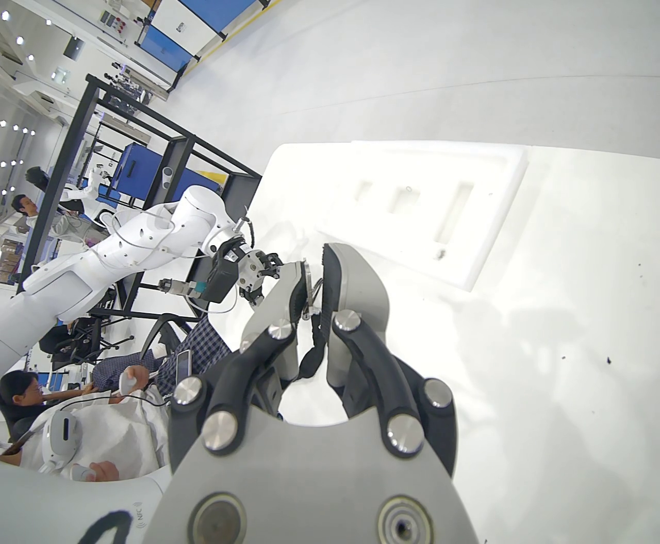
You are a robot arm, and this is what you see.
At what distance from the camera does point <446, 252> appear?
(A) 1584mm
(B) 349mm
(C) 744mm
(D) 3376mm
B
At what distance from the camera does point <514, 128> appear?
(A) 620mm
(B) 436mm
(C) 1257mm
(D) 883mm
D
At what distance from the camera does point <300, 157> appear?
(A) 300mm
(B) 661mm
B
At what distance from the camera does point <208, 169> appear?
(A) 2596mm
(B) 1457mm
A
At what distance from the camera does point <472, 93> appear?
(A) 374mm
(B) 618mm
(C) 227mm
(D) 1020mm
D
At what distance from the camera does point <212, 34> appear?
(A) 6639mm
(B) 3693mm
B
